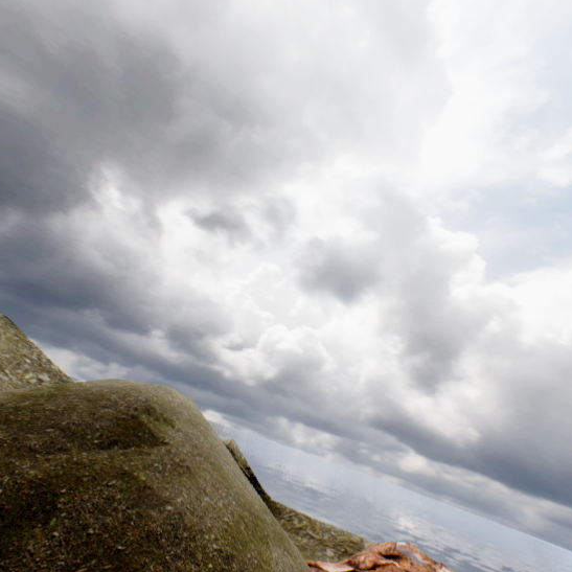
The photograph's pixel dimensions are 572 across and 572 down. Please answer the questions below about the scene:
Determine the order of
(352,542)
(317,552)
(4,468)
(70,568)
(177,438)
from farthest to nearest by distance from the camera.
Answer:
(352,542) > (317,552) > (177,438) > (4,468) > (70,568)

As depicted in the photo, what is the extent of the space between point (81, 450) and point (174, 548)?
264 centimetres

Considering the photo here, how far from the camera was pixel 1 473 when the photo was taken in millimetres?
5424

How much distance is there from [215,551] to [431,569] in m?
21.3

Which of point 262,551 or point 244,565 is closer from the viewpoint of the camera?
point 244,565

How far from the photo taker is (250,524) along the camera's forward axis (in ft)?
23.4

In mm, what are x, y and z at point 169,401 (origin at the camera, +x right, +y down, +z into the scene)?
(-3311, 3226, 9332)

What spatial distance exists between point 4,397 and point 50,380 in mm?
29204

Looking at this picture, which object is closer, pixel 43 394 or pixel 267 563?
pixel 267 563

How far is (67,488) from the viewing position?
547 cm

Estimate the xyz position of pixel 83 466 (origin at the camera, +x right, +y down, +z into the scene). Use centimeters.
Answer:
(-371, 328, 598)

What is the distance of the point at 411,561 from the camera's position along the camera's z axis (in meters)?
21.4

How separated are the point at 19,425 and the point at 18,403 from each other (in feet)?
3.69

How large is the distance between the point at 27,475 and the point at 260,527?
15.4 feet

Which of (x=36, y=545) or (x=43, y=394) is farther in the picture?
(x=43, y=394)

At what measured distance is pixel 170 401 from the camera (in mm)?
9380

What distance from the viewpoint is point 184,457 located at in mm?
7290

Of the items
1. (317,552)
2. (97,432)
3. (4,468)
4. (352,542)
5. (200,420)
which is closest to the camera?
(4,468)

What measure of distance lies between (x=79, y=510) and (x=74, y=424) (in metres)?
2.23

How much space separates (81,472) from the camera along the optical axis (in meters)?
5.85

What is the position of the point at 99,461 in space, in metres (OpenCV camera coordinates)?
(-3.54, 3.30, 6.22)

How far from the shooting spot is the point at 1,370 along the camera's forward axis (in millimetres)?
27718

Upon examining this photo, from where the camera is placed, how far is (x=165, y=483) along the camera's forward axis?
6334 mm
